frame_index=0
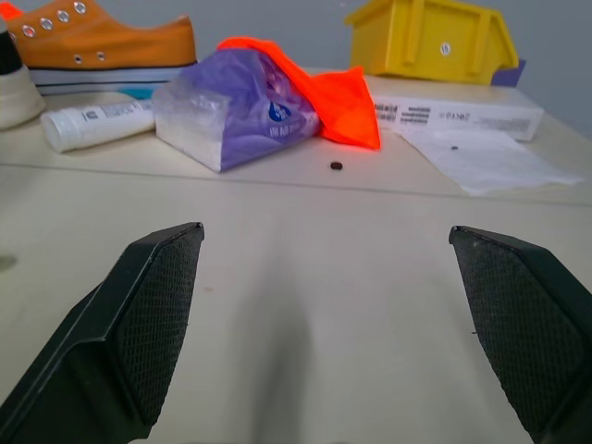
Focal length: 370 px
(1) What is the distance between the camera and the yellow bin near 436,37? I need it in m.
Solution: 0.425m.
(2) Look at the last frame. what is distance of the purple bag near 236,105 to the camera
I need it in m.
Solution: 0.279m.
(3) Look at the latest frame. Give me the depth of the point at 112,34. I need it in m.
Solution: 0.386m.
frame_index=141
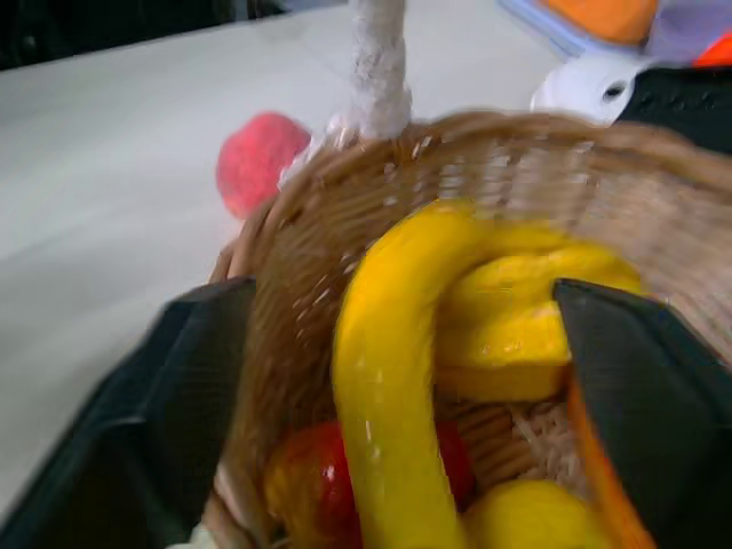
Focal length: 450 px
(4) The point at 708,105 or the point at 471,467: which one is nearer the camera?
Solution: The point at 471,467.
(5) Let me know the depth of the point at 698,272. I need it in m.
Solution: 0.175m.
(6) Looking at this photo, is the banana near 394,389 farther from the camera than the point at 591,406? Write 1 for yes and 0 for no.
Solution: 1
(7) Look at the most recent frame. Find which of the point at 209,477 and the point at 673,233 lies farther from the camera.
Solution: The point at 673,233.
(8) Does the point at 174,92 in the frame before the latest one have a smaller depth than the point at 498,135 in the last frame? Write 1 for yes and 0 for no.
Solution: 0
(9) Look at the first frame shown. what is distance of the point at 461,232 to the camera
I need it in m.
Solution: 0.097m.
